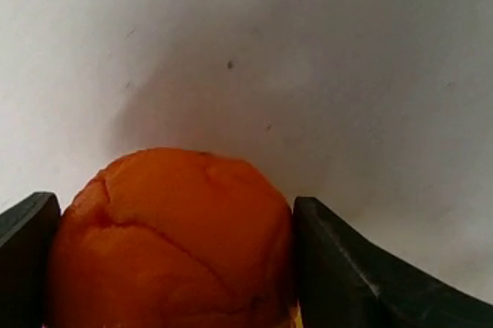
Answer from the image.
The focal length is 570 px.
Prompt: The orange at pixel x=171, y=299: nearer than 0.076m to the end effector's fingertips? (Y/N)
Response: Y.

